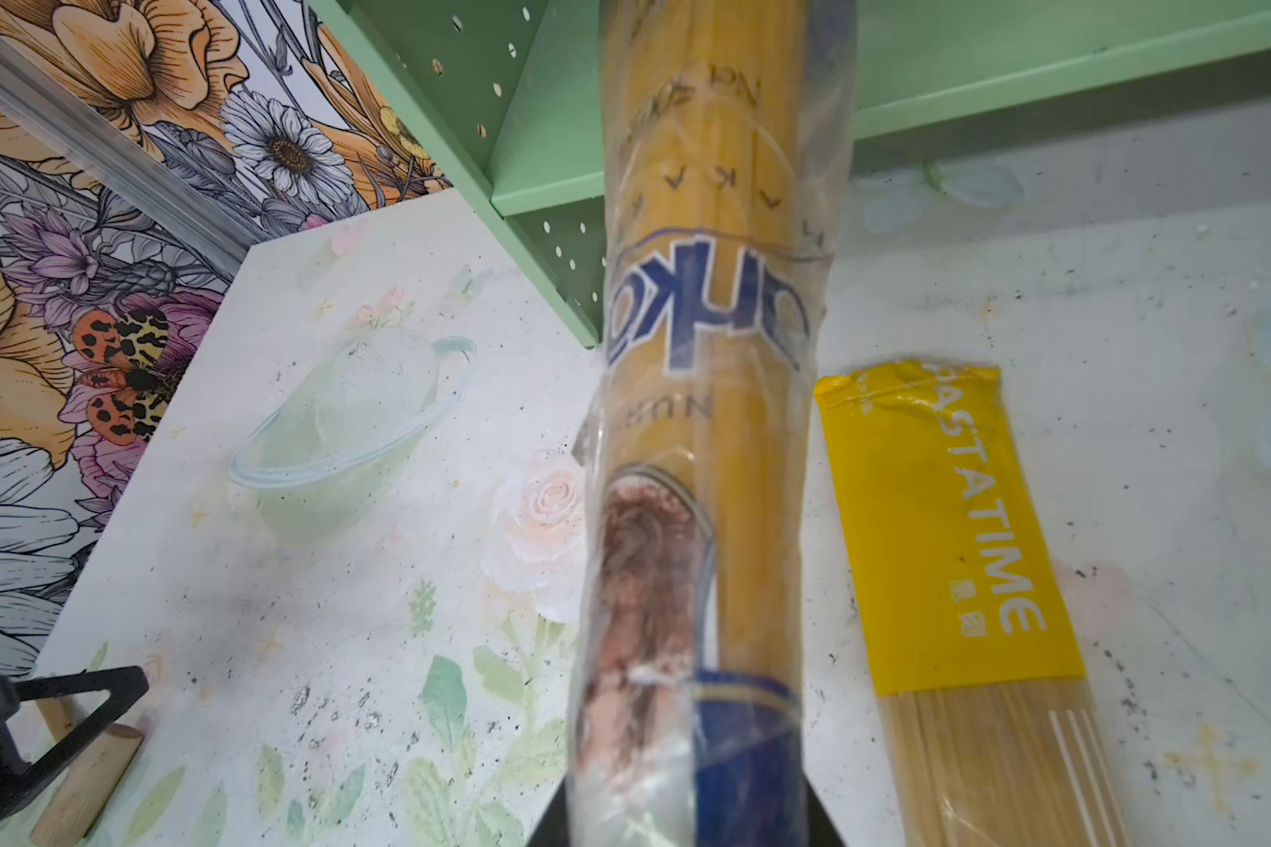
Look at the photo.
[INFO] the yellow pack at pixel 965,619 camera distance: 20 cm.
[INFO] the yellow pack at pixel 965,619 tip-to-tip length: 14 cm.
